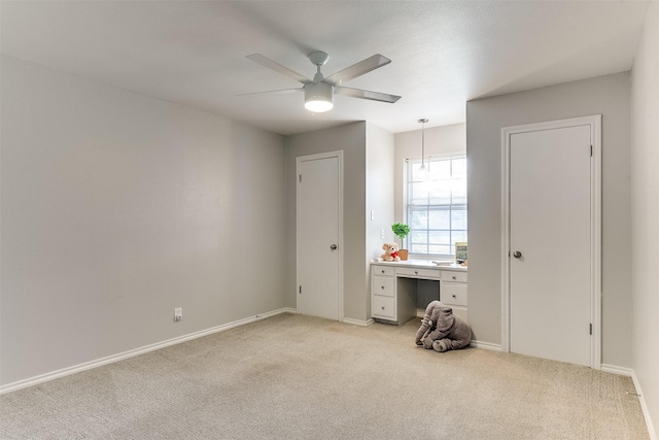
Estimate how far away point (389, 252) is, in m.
4.60
